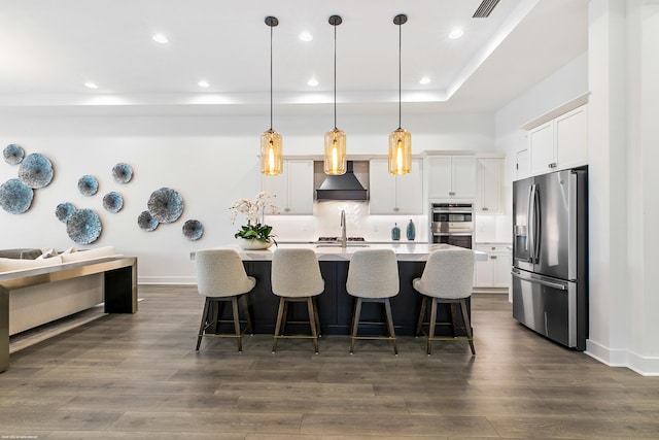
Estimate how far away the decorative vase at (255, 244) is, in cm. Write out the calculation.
Edge pixels: (238, 242), (273, 244)
Actual span ≈ 37.8 cm
Span in the image = √((273 - 238)² + (244 - 242)²) = 35 px
Focal length ≈ 320 px
Distance from the camera = focal length × actual span / span in the image = 320 × 37.8 / 35 = 345.6 cm
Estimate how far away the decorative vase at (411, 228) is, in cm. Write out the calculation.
Edge pixels: (410, 219), (410, 240)
Actual span ≈ 39.2 cm
Span in the image = 240 - 219 = 21 px
Distance from the camera = focal length × actual span / span in the image = 320 × 39.2 / 21 = 597.3 cm
